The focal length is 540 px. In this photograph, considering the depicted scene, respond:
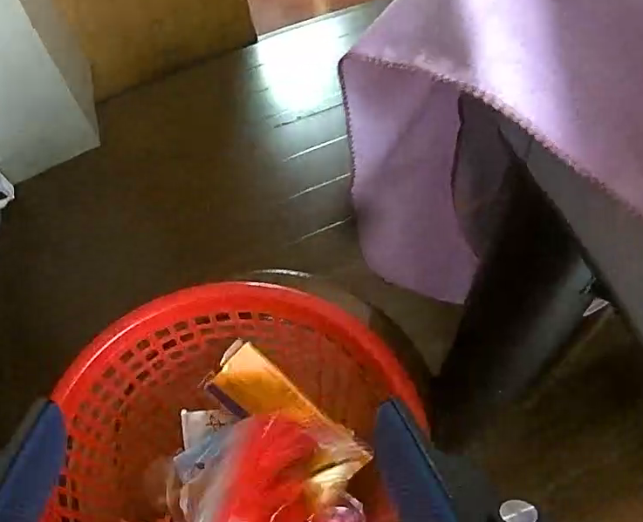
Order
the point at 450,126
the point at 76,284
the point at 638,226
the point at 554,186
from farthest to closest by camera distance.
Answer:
the point at 76,284, the point at 450,126, the point at 554,186, the point at 638,226

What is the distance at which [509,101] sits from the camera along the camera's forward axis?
157mm

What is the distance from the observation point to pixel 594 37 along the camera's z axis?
143mm

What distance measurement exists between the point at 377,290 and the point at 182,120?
0.665m

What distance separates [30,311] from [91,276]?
149mm

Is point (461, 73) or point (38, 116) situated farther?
point (38, 116)

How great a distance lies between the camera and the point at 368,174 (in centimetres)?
29.7

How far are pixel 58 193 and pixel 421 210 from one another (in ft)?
3.513

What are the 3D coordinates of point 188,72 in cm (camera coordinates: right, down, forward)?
(-35.0, -52.0, 137.9)

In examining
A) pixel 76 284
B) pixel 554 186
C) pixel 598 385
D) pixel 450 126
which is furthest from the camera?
pixel 76 284

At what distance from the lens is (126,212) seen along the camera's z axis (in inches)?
43.35

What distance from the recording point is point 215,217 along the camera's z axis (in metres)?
1.070

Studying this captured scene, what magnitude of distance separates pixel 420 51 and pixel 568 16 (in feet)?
0.181

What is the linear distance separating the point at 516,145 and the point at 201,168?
100.2 centimetres

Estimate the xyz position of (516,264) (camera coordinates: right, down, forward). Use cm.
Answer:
(12.6, 0.2, 32.9)

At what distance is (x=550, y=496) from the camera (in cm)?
70.4

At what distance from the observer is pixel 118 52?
139.6cm

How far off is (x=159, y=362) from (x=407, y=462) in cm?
24.5

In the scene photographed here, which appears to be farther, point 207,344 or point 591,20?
point 207,344

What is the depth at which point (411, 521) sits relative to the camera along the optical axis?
0.096 meters

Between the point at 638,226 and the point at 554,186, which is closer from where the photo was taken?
the point at 638,226

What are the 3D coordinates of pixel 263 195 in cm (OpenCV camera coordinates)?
(-11.7, -13.4, 109.2)

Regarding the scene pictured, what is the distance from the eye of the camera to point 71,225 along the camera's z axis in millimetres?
1092
